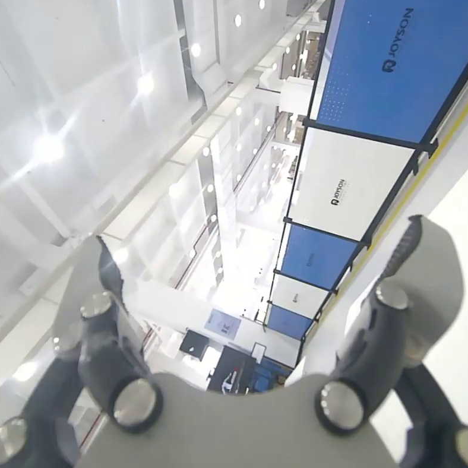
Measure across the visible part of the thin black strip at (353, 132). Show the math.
Actual size ≈ 111.4 cm
Edge pixels: (303, 121), (428, 149)
Size in pixels = sqrt((428 - 303)^2 + (149 - 121)^2) = 128 px
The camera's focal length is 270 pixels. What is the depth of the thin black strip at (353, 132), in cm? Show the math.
Depth = focal length * actual size / size in pixels = 270 * 111.4 / 128 = 235.0 cm
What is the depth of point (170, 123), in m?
4.435
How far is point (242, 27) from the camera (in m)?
4.959
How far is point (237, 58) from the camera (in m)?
5.180
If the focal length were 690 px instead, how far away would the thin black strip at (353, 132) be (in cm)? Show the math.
Depth = focal length * actual size / size in pixels = 690 * 111.4 / 128 = 600.5 cm
